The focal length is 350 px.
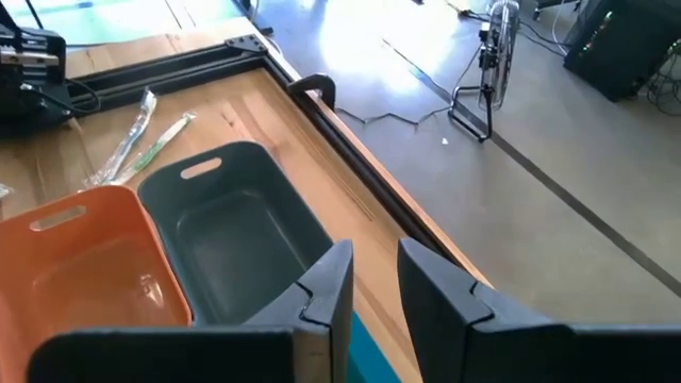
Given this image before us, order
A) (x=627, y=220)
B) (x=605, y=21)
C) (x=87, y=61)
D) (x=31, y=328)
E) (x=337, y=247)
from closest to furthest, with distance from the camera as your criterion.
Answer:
(x=337, y=247), (x=31, y=328), (x=87, y=61), (x=627, y=220), (x=605, y=21)

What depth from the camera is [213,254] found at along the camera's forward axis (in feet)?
1.328

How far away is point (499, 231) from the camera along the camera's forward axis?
1508 mm

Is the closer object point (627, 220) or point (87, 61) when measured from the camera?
point (87, 61)

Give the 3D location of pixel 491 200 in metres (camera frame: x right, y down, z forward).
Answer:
(0.670, 0.040, 1.610)

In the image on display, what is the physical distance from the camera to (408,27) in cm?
253.9

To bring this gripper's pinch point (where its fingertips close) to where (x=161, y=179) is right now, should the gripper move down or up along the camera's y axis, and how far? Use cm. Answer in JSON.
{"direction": "up", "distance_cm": 3.3}

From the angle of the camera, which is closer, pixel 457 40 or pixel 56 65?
pixel 56 65

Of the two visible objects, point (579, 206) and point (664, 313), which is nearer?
point (664, 313)

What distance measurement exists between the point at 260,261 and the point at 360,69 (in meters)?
1.952

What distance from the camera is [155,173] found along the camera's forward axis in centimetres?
37.1

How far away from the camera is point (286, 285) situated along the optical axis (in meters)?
0.390

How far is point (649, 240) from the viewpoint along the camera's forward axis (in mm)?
1565

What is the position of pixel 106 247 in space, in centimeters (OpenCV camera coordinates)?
(-27.5, 6.3, 39.0)

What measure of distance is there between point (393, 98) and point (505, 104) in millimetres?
689

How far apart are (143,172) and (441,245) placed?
15.86 inches

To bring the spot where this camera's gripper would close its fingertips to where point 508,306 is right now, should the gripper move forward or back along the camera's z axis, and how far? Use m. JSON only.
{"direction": "back", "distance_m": 0.046}

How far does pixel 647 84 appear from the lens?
2313 millimetres

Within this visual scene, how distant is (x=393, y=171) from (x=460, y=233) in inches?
16.60

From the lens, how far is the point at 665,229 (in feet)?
5.311

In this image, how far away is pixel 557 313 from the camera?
1315 mm

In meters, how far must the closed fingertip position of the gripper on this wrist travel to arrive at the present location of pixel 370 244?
0.334

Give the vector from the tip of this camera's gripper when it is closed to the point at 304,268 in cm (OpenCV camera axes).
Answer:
(-6.0, 7.1, 29.4)

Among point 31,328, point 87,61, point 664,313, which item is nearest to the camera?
point 31,328

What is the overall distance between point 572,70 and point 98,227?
9.331 ft

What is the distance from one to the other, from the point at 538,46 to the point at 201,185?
287.3 cm

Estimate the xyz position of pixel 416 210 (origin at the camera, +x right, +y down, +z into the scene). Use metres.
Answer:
(0.092, 0.024, 0.463)
